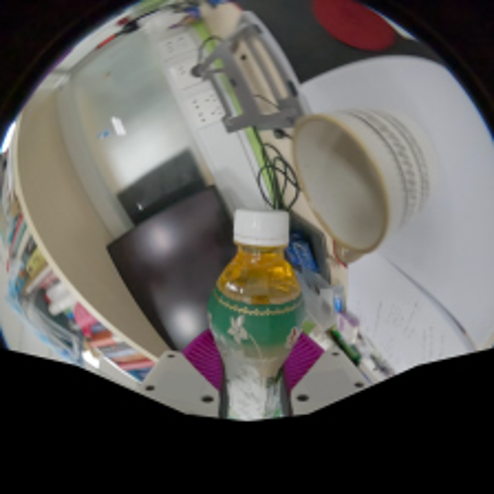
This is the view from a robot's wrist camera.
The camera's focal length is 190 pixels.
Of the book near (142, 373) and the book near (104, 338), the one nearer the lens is the book near (104, 338).
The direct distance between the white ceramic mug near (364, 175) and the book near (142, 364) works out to 0.729 meters.
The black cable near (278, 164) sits 0.395 meters from the camera.
